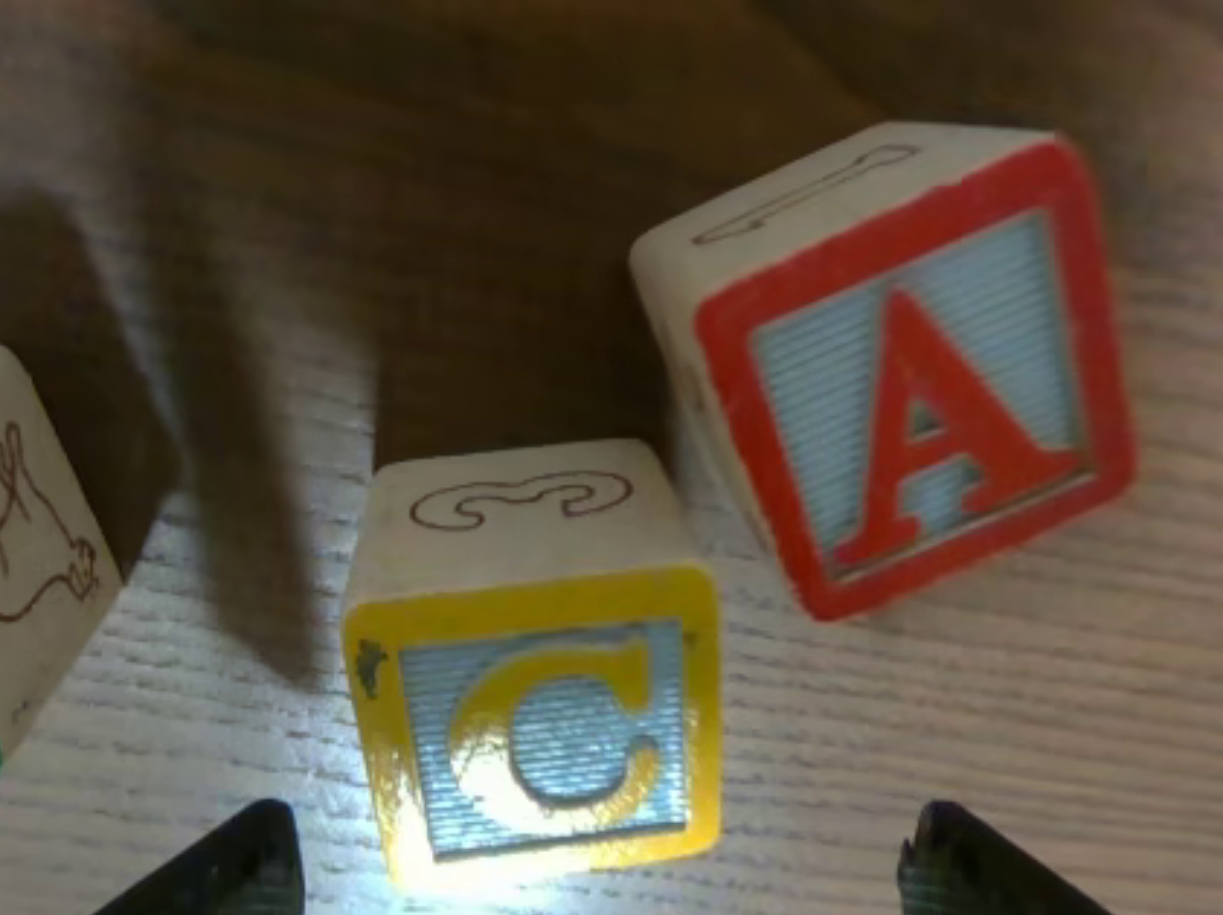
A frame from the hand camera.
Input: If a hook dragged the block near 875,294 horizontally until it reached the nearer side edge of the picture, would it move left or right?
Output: right
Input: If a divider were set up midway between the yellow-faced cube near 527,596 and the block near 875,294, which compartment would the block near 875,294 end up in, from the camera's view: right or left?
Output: right
